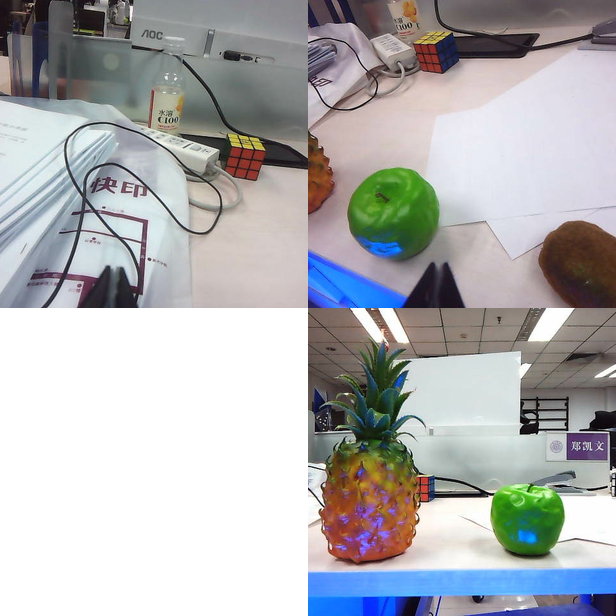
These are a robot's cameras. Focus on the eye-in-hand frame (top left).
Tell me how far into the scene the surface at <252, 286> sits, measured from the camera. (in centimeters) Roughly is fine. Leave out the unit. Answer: 31
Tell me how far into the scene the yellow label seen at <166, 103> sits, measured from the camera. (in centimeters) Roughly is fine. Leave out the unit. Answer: 55
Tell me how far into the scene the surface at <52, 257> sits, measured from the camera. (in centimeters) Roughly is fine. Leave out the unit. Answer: 26
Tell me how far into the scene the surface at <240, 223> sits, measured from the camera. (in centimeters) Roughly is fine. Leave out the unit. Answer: 40
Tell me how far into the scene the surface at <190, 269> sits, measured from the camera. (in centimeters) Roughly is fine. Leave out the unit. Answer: 31
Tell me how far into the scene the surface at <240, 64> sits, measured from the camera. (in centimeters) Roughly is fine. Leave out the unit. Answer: 63
